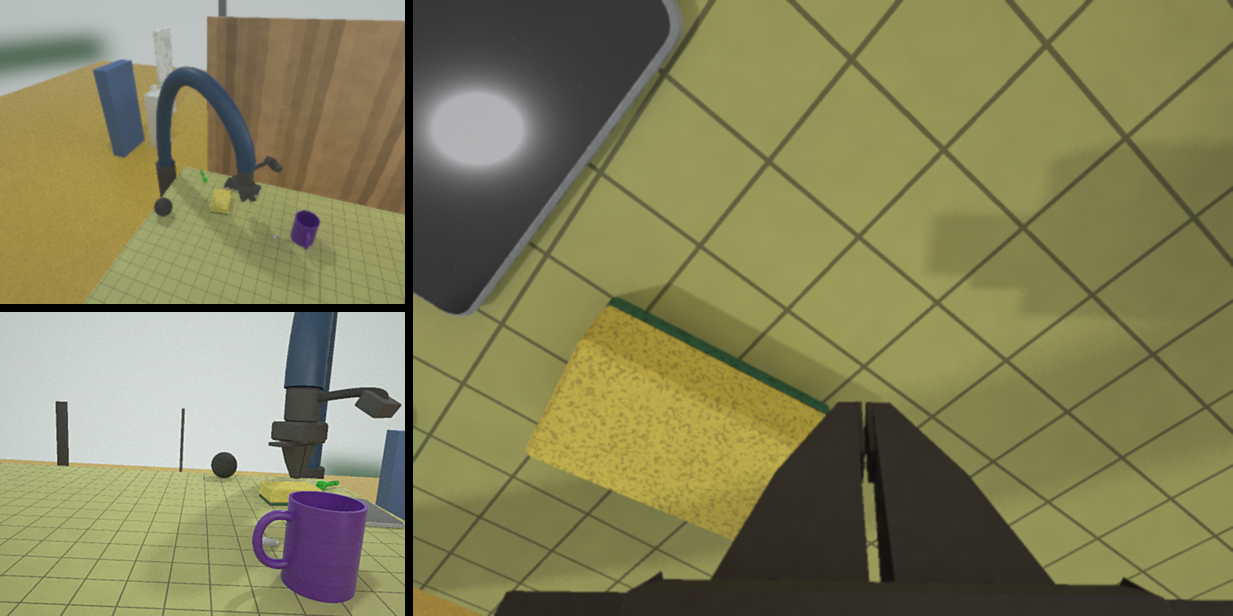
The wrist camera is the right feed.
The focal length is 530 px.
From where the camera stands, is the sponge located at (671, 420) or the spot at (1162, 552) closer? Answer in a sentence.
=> In the depth comparison of the sponge located at (671, 420) and the spot at (1162, 552), the closer one is the sponge located at (671, 420).
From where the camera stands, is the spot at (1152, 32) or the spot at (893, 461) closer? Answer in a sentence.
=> In the depth comparison of the spot at (1152, 32) and the spot at (893, 461), the closer one is the spot at (893, 461).
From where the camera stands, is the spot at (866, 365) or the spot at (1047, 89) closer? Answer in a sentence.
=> In the depth comparison of the spot at (866, 365) and the spot at (1047, 89), the closer one is the spot at (1047, 89).
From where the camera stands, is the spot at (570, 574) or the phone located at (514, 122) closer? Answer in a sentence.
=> In the depth comparison of the spot at (570, 574) and the phone located at (514, 122), the closer one is the phone located at (514, 122).
